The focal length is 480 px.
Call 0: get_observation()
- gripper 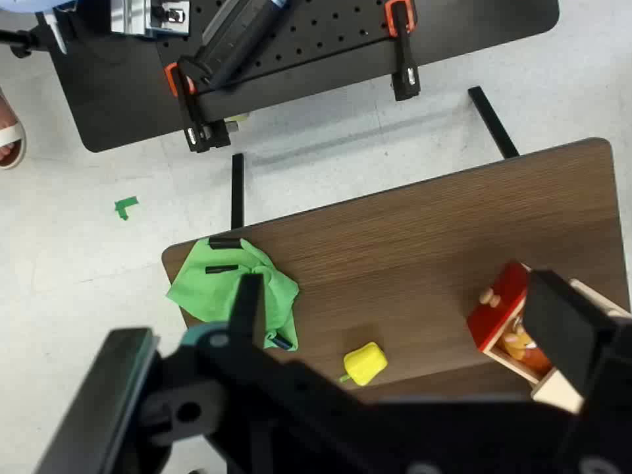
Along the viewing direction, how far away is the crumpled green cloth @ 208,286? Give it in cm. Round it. 70 cm
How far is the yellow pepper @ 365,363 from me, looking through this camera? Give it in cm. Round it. 69 cm
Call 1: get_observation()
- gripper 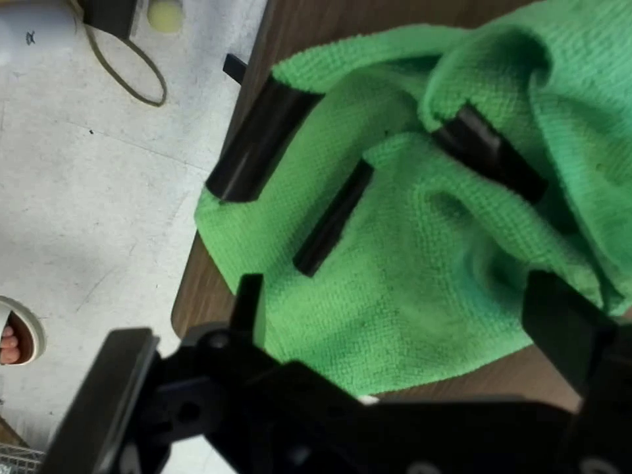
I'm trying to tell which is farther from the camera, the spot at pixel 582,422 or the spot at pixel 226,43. The spot at pixel 226,43
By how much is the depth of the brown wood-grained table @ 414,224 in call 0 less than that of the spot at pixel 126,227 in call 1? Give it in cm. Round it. 35 cm
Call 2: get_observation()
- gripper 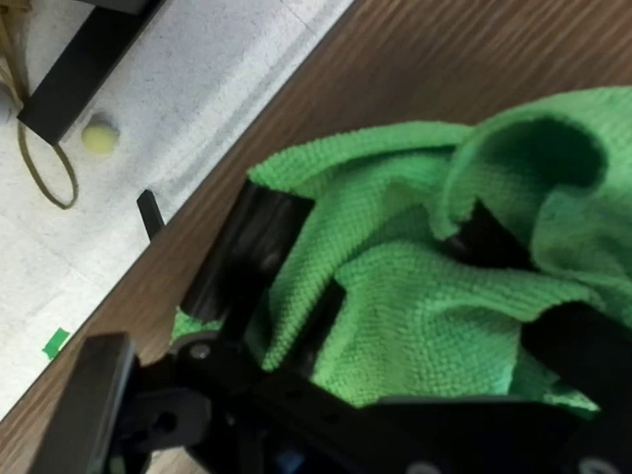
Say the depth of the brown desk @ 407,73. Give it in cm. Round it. 15 cm
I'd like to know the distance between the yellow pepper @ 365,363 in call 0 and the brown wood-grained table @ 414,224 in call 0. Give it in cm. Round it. 21 cm
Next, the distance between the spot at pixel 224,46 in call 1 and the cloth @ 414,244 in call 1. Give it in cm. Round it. 77 cm
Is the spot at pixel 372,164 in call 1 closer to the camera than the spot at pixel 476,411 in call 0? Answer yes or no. No
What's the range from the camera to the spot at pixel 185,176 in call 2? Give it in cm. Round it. 87 cm
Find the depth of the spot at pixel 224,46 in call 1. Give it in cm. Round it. 83 cm
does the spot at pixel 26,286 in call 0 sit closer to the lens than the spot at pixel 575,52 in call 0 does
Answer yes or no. No
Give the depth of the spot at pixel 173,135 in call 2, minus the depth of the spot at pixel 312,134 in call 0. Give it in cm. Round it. -51 cm
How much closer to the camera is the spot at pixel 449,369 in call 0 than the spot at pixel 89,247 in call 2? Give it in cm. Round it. 20 cm
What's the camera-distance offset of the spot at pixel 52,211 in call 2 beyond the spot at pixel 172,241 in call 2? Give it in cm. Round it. 72 cm
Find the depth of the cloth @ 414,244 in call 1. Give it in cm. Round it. 16 cm
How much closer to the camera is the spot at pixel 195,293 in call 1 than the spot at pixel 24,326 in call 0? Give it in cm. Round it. 139 cm
